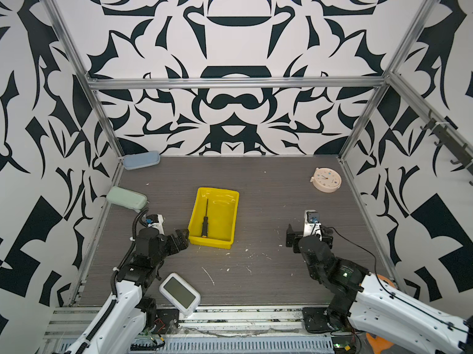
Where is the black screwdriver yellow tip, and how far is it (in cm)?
(205, 226), 94.5 cm
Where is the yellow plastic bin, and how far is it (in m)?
(222, 208), 1.039 m
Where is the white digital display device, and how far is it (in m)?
(175, 288), 0.781 m
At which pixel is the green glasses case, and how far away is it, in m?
(129, 198), 1.039 m
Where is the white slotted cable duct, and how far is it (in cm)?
(201, 345), 71.3 cm
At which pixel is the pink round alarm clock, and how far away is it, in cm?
(326, 180), 110.1 cm
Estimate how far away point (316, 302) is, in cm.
79.6
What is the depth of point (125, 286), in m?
0.57
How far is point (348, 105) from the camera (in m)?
1.05
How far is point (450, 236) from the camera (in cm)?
69.0
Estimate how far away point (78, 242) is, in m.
0.92
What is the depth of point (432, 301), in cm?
74.6
